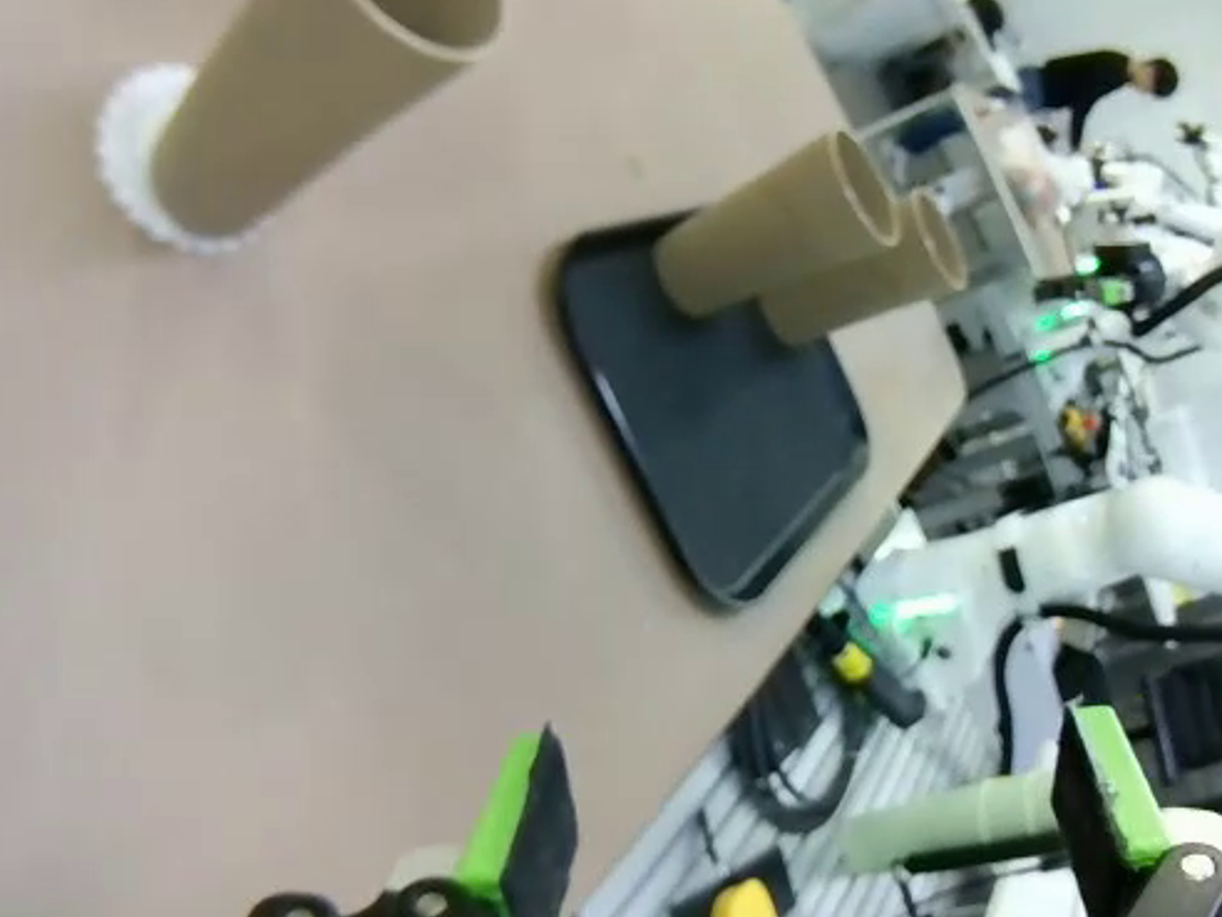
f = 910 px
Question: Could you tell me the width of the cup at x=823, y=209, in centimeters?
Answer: 7.3 cm.

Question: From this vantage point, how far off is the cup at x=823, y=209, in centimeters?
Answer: 55.3 cm.

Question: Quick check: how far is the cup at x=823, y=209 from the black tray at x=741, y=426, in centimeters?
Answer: 18.3 cm.

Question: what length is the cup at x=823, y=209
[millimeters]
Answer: 169 mm.

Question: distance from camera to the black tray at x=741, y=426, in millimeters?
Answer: 666 mm.

